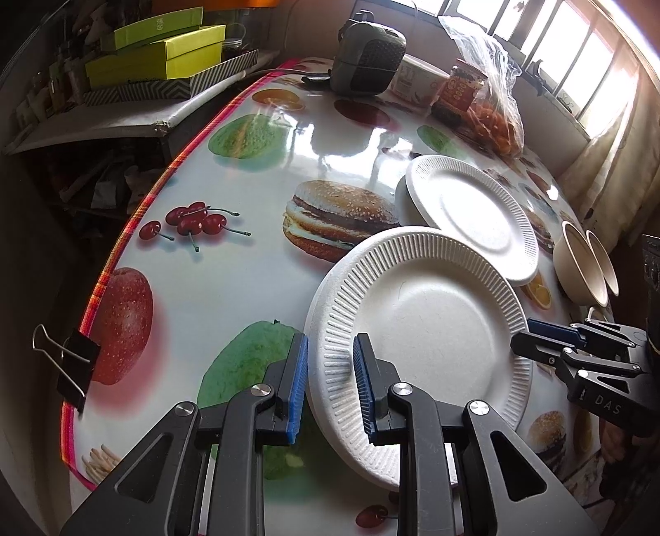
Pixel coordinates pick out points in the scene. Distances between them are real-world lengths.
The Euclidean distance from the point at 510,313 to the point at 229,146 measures 28.6 centimetres.
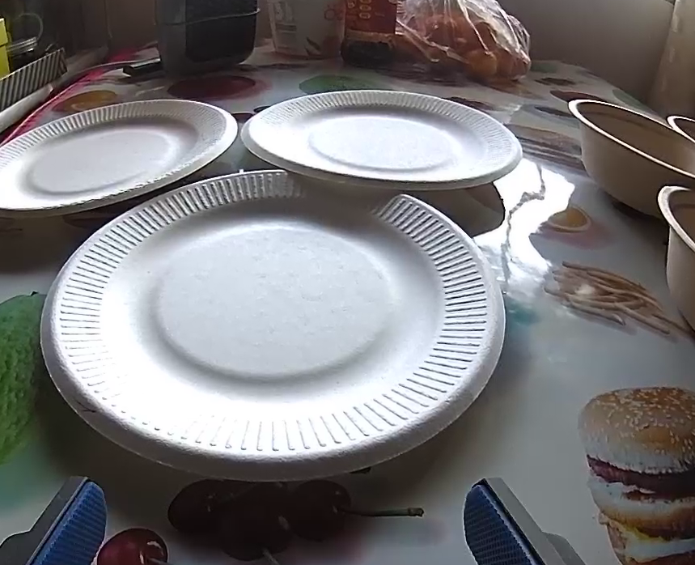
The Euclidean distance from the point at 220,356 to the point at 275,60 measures 46.9 centimetres.
